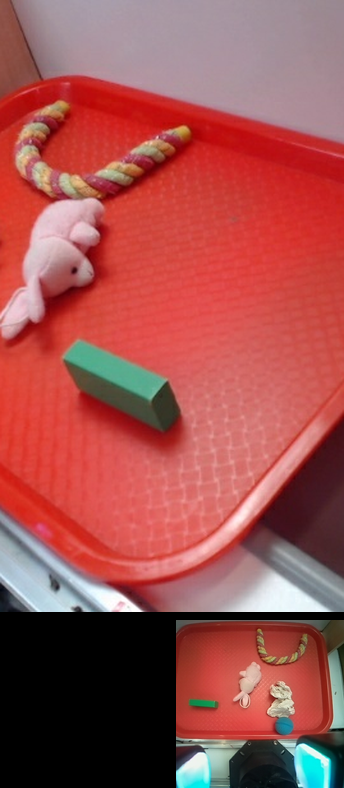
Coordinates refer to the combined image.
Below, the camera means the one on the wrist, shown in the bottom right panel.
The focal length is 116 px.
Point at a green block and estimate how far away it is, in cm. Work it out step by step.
Location: (203, 703)
Endpoints: (188, 702), (218, 704)
Size in pixels = √((218 − 188)² + (704 − 702)²) = 30 px
Actual size ≈ 6.6 cm
Depth = focal length × actual size / size in pixels = 116 × 6.6 / 30 = 25.5 cm
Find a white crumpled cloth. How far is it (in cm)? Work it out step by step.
Location: (281, 700)
Endpoints: (281, 681), (281, 717)
Size in pixels = 717 − 681 = 36 px
Actual size ≈ 8.6 cm
Depth = focal length × actual size / size in pixels = 116 × 8.6 / 36 = 27.7 cm
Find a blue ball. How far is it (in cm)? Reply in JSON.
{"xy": [283, 726], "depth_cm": 26.6}
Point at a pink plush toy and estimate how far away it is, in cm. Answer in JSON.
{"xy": [248, 683], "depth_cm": 26.2}
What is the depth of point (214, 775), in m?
0.27
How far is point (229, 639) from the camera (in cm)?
29.3
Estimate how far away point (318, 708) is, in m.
0.29
